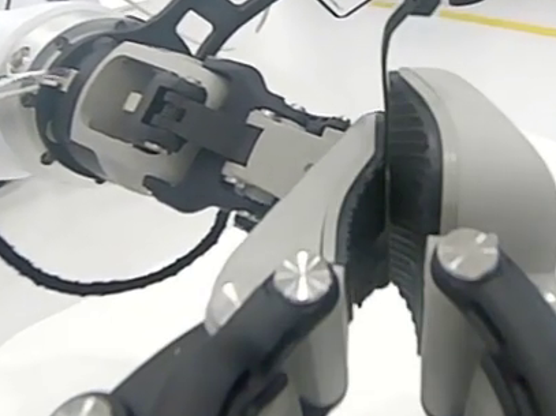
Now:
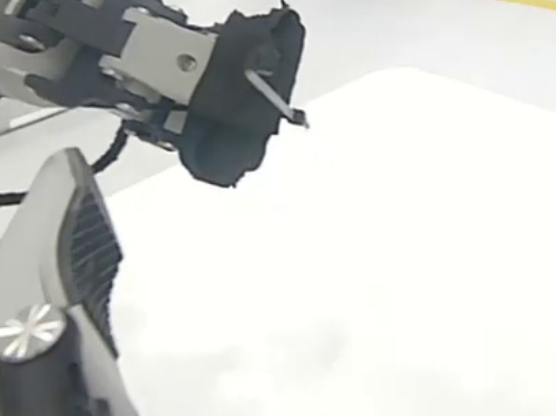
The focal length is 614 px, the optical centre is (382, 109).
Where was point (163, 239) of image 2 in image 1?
hidden
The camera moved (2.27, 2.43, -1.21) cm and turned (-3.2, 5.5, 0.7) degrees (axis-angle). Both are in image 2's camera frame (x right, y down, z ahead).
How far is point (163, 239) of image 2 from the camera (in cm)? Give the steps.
In image 1: hidden, so can't triangulate
Depth ≈ 55.7 cm
